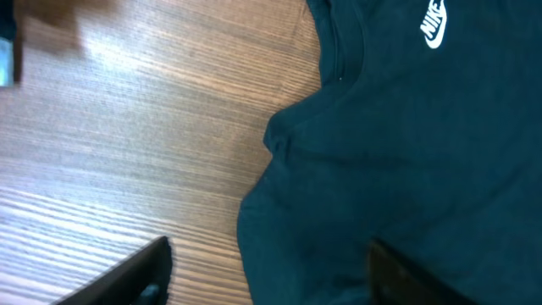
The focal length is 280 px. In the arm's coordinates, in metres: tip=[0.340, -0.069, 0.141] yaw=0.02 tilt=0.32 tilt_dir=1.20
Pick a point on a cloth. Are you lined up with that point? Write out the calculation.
Cloth: at (405, 166)
Where the gripper would land: (248, 162)
Error right in the image ≈ 0.149 m
Error up in the image ≈ -0.005 m
Image right, in the arm's axes = (cos(yaw), sin(yaw)) = (cos(0.02), sin(0.02)) = (1.000, 0.020)
Image up, in the arm's axes = (-sin(yaw), cos(yaw)) = (-0.020, 1.000)
Move = error right × image right + error up × image up = 0.149 × (1.000, 0.020) + (-0.005) × (-0.020, 1.000) = (0.149, -0.002) m
New position = tip + move = (0.340, -0.069) + (0.149, -0.002) = (0.489, -0.071) m
Length of the move = √(0.149² + (-0.002)²) = 0.149 m
Lined up (within 0.02 m)? 0.149 ≥ 0.02, so no
